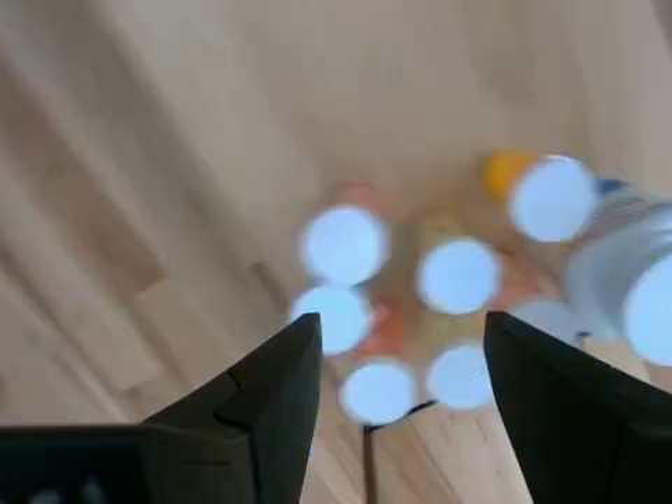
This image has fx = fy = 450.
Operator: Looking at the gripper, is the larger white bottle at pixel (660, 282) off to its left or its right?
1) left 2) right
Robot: 2)
